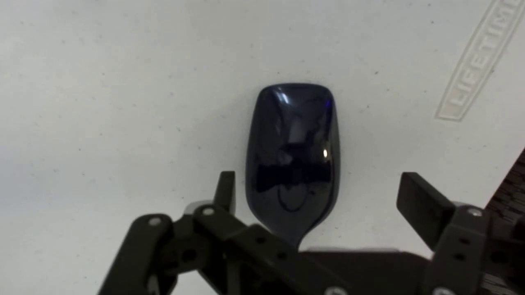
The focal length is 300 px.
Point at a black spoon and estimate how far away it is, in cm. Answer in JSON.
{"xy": [292, 158], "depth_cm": 15.7}
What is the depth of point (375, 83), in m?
0.160
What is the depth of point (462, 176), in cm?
17.9
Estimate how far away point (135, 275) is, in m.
0.083
